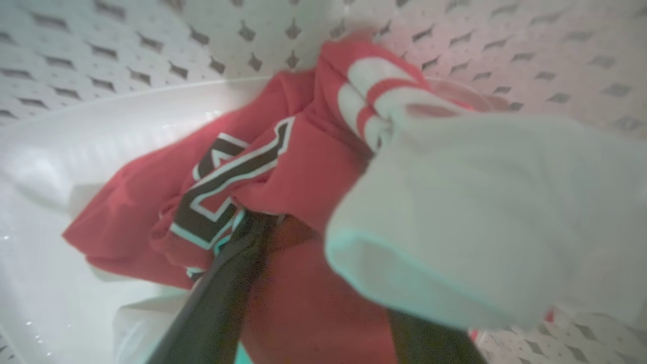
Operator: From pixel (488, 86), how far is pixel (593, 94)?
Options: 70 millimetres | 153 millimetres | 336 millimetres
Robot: 70 millimetres
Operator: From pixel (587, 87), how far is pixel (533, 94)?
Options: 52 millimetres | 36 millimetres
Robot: 36 millimetres
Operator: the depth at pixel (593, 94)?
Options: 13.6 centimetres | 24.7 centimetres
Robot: 13.6 centimetres
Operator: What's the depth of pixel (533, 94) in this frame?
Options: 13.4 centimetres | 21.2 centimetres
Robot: 13.4 centimetres
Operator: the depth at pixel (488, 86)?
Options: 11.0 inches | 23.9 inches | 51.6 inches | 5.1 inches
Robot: 5.1 inches
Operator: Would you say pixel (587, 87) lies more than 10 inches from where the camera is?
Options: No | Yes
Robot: No
